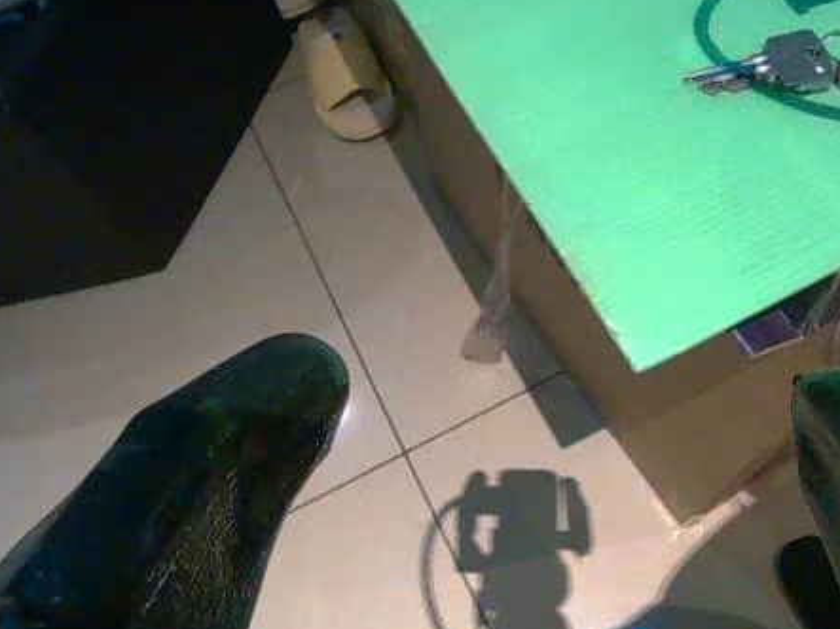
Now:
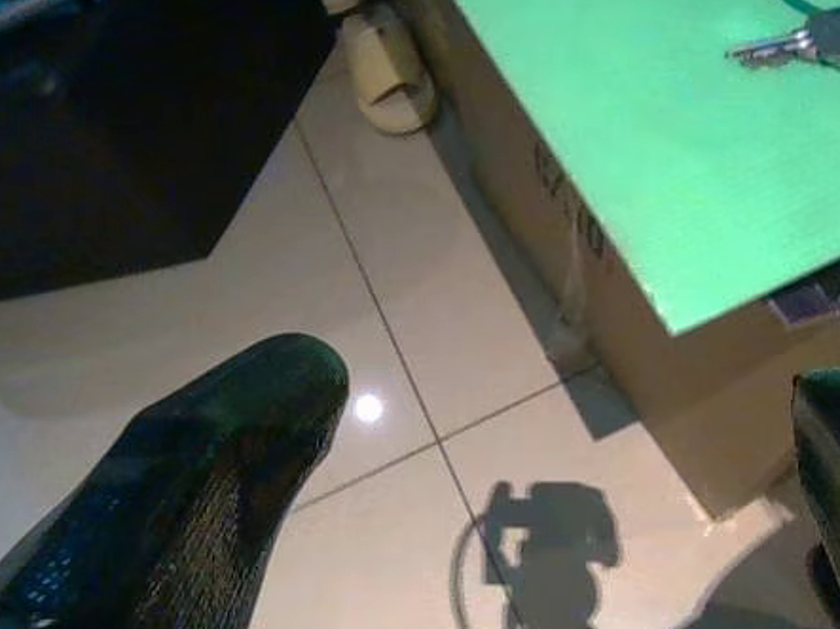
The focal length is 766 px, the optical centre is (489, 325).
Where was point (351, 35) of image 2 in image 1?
[307, 39]
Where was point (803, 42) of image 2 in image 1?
[761, 67]
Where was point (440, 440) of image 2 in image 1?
[407, 452]
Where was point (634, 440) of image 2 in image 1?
[601, 447]
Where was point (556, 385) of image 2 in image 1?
[522, 393]
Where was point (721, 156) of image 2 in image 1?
[682, 185]
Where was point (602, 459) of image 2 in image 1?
[570, 466]
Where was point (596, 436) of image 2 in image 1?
[563, 443]
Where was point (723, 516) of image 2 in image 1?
[690, 520]
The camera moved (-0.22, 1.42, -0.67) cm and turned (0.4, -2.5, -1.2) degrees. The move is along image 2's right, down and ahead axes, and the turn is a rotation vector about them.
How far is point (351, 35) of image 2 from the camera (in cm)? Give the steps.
Match in image 1: (307, 39)
Lens distortion: small
With the camera's turn undone = (307, 39) rotated by (-0.4, 2.5, 1.2) degrees = (348, 44)
Disparity in y = 44 − 35 = 9 px, too small to triangulate
Estimated depth ≈ 100.1 cm
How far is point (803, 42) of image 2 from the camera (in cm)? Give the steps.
Match in image 1: (761, 67)
Lens distortion: small
With the camera's turn undone = (761, 67) rotated by (-0.4, 2.5, 1.2) degrees = (804, 75)
Disparity in y = 75 − 42 = 33 px
Pixels from centre = 75 − 325 = -250 px
Depth = (focal length × move down − pixels from centre × move ahead) / disparity = (766 × 1.42 − (-250) × (-0.67)) / 33 = (1087.72 − 167.5) / 33 = 920.22 / 33 = 27.9 cm
